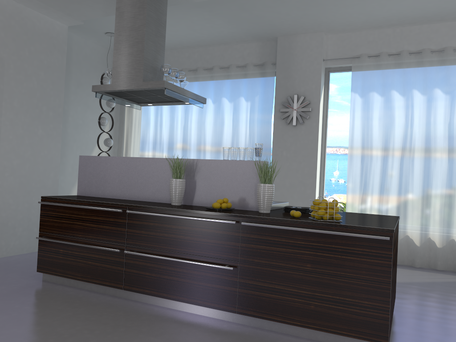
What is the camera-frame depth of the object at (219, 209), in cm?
342.6
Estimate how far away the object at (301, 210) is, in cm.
359.0
